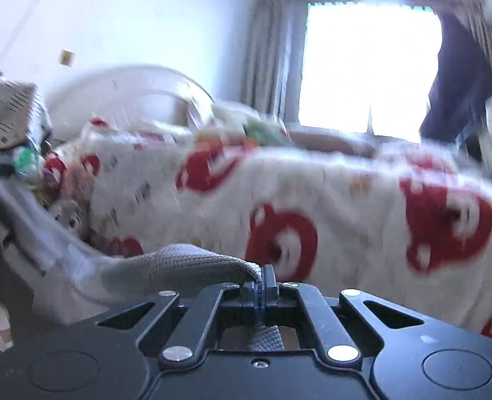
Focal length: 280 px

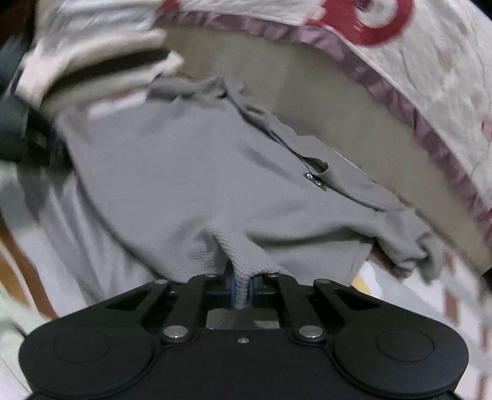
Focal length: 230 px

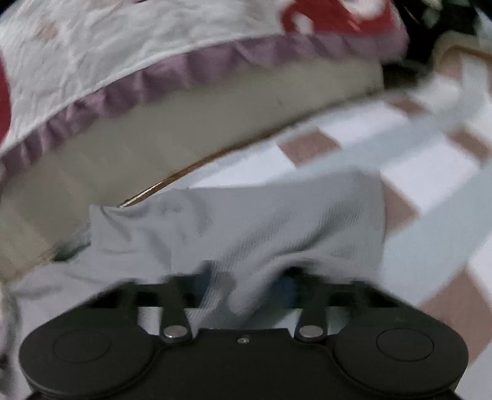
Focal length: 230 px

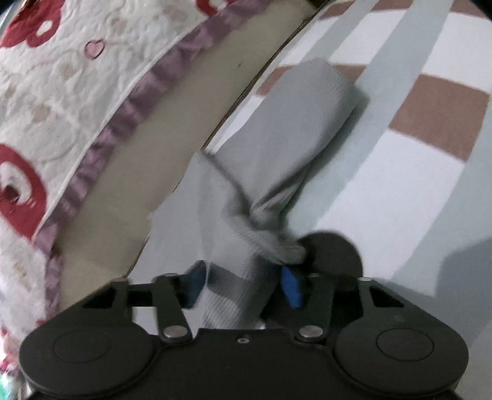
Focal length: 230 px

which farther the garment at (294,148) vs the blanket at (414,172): The garment
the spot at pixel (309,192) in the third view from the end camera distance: 0.32 m
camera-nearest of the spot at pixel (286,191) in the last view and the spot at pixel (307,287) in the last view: The spot at pixel (307,287) in the last view
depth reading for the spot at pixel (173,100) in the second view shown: 0.41 m
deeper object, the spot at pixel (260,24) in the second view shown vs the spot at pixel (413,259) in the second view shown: The spot at pixel (260,24) in the second view shown
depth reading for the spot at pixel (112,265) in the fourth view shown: 0.49 m
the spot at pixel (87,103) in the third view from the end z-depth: 0.36 m
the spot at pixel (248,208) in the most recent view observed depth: 0.18 m
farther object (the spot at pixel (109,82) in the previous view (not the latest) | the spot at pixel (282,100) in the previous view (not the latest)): The spot at pixel (282,100) in the previous view (not the latest)
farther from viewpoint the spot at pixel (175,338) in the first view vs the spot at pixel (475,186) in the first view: The spot at pixel (475,186) in the first view
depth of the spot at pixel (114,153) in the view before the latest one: 0.31 m
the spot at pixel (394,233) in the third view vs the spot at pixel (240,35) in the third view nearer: The spot at pixel (394,233) in the third view
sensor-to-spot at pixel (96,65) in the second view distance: 0.35 m
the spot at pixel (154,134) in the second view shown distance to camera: 0.32 m
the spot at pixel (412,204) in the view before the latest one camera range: 0.17 m
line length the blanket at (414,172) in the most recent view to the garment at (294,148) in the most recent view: 0.09 m
